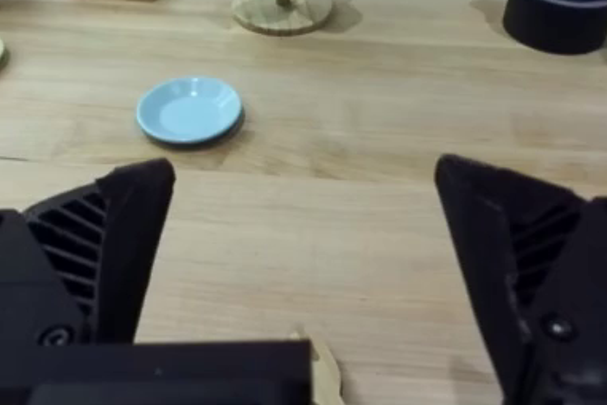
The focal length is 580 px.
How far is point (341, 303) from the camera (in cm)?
32.4
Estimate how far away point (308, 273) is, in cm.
34.0
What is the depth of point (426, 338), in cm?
30.8
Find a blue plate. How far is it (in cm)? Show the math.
Pixel: (188, 110)
Edge pixels: (137, 110), (241, 110)
Apparent span = 241 − 137 = 104 px
Actual span ≈ 7.8 cm
Depth = focal length × actual span ÷ apparent span = 580 × 7.8 ÷ 104 = 43.5 cm
